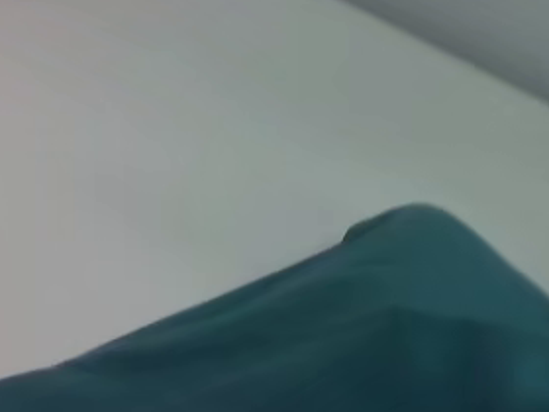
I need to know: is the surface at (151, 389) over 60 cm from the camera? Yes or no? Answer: No.
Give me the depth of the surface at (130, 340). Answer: Around 35 cm.
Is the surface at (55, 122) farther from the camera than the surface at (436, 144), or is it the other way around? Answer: The surface at (436, 144).
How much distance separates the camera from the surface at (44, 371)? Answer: Around 33 cm.
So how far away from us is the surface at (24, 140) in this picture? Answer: Around 46 cm.
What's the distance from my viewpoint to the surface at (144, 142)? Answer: Around 50 cm.
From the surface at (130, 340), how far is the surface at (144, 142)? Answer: Around 16 cm.
